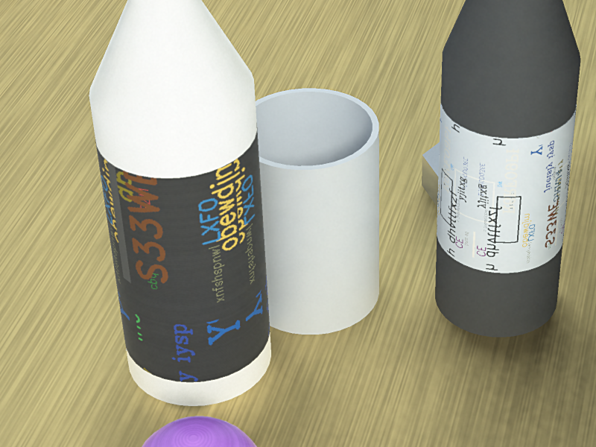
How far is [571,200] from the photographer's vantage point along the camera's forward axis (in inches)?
30.49

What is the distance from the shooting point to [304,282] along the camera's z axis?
678 mm

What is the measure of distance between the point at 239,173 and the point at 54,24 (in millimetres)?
388

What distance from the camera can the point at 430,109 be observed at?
85.0cm

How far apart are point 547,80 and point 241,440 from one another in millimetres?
197

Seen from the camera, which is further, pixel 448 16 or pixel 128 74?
pixel 448 16

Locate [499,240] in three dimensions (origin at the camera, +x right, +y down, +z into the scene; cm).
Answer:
(9.1, 0.8, 65.5)

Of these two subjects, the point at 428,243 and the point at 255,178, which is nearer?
the point at 255,178

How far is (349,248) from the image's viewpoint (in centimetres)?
67.2

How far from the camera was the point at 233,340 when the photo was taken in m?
0.65

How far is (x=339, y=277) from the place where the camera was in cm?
67.9

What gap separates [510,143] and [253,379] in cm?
16.2

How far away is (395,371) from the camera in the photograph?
26.58 inches

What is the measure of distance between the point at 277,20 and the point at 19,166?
213mm

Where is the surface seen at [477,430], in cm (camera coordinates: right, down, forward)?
(8.0, 9.2, 64.4)

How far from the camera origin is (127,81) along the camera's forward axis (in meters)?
0.57

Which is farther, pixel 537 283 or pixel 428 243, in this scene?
pixel 428 243
